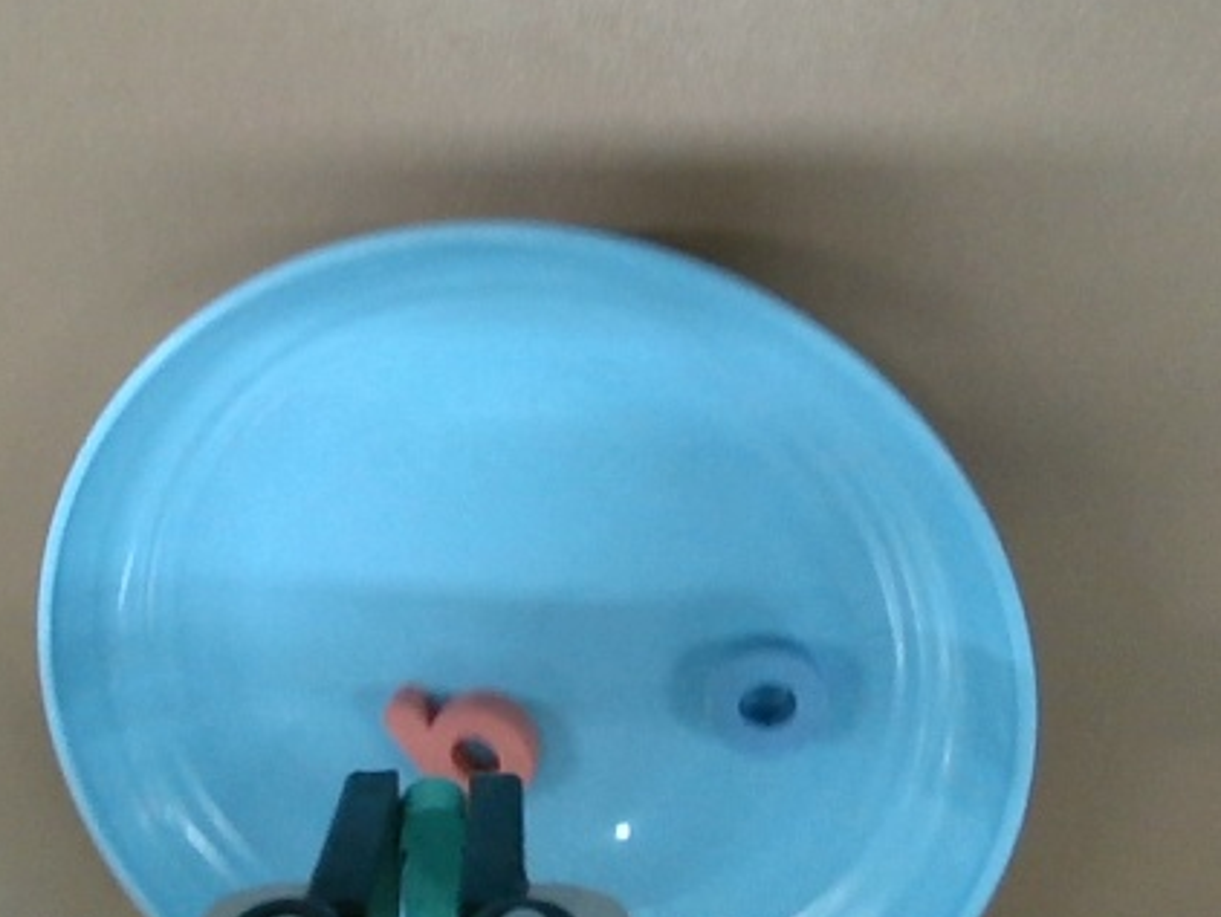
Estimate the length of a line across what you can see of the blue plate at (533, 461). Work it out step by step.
Actual size ≈ 18.8 cm
Edges: (47, 555), (1027, 643)
Size in pixels = √((1027 - 47)² + (643 - 555)²) = 984 px
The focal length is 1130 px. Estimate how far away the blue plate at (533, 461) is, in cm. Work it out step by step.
Distance = focal length · actual size / size in pixels = 1130 · 18.8 / 984 = 21.6 cm
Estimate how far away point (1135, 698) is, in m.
0.226
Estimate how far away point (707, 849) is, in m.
0.245
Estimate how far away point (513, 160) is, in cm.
21.3
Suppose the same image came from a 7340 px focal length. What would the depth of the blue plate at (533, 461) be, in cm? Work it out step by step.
Distance = focal length · actual size / size in pixels = 7340 · 18.8 / 984 = 140.2 cm
